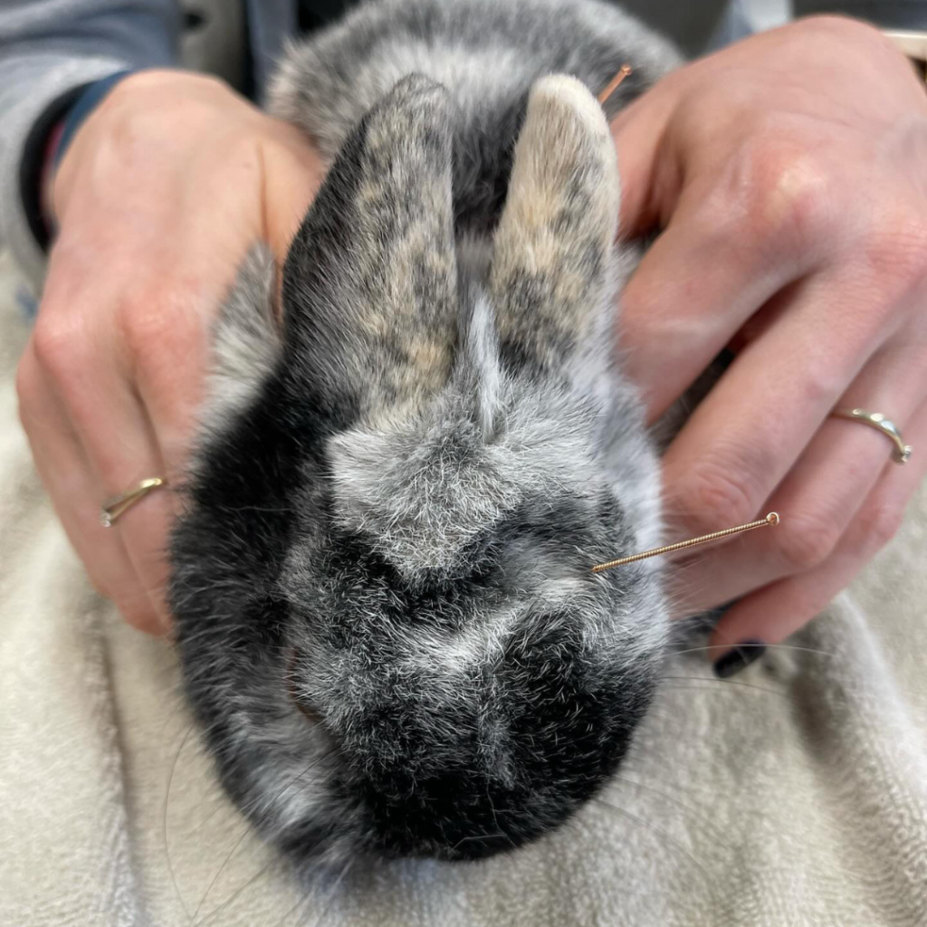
Compute the real length of the gold ring at pixel (881,426). [inches] Answer: It's 0.7 in long.
